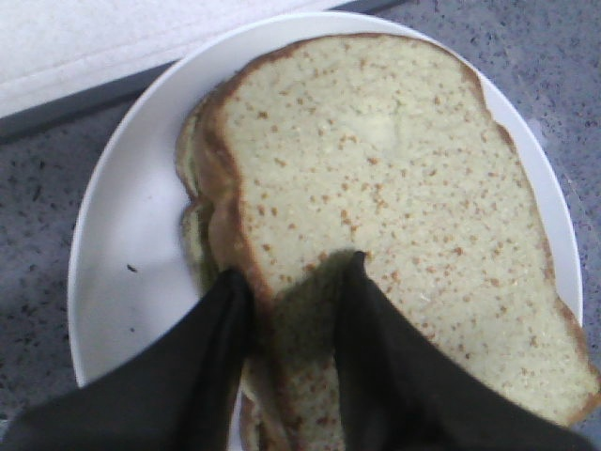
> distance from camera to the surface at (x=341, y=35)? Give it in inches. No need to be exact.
The surface at (x=341, y=35) sits about 5 inches away.
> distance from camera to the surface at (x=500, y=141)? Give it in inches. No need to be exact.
The surface at (x=500, y=141) sits about 6 inches away.
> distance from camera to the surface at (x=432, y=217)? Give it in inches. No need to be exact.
The surface at (x=432, y=217) sits about 5 inches away.
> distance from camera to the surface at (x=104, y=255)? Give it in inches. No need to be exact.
The surface at (x=104, y=255) sits about 5 inches away.
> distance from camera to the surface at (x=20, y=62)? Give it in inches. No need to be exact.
The surface at (x=20, y=62) sits about 5 inches away.
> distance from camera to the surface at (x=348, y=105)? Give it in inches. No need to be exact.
The surface at (x=348, y=105) sits about 5 inches away.
